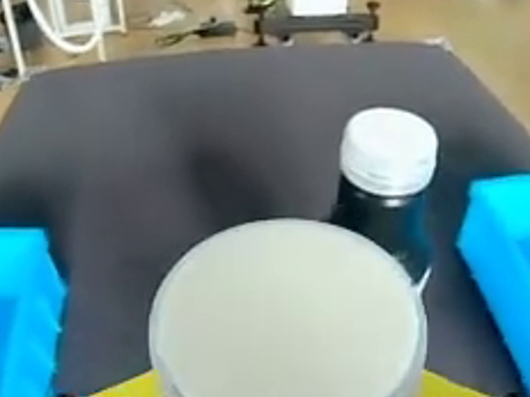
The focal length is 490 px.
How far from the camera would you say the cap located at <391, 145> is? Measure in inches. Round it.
around 8 inches
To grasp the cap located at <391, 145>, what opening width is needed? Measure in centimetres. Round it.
around 4 centimetres
